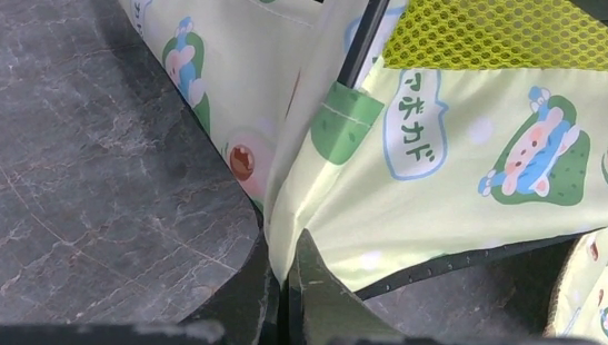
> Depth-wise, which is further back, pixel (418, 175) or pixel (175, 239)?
pixel (175, 239)
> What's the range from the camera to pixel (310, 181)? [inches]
4
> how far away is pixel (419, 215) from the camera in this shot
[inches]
7
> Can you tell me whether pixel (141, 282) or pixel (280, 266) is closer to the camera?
pixel (280, 266)
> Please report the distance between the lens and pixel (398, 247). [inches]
7
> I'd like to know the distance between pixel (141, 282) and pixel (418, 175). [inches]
9
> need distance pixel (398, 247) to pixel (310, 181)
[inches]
3
